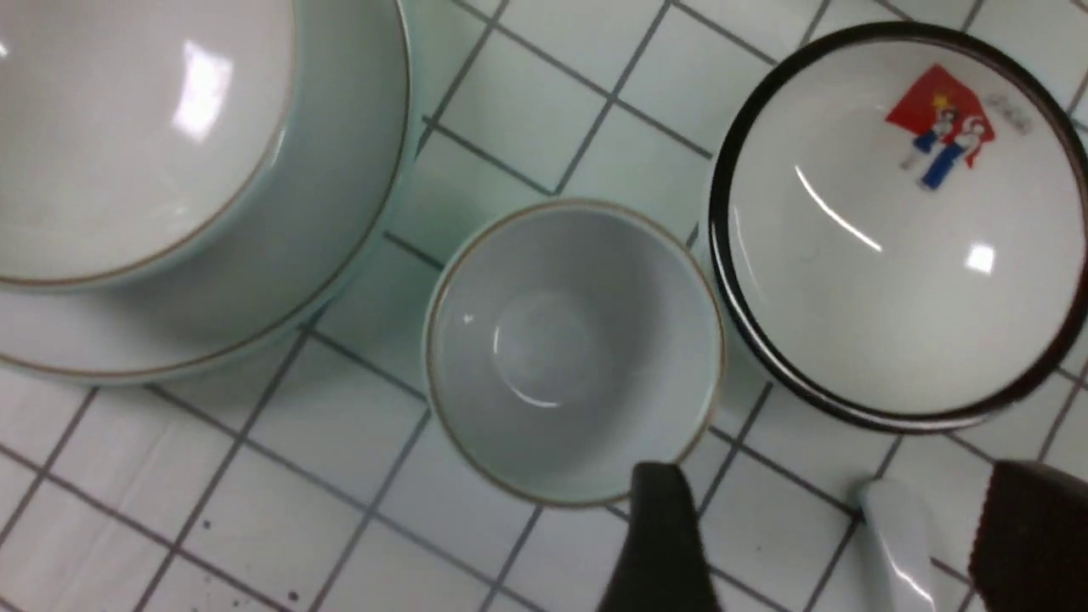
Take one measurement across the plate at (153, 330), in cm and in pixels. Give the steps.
Real size ≈ 13.9 cm
Edges: (77, 381), (409, 57)
Apparent size = √((409 - 77)² + (381 - 57)²) = 464 px
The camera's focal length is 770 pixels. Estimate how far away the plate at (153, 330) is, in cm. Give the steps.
Distance from the camera = focal length · real size / apparent size = 770 · 13.9 / 464 = 23.1 cm
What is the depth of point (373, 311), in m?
0.254
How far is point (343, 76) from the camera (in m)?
0.233
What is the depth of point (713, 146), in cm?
26.5
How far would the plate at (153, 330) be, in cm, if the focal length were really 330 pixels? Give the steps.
Distance from the camera = focal length · real size / apparent size = 330 · 13.9 / 464 = 9.9 cm
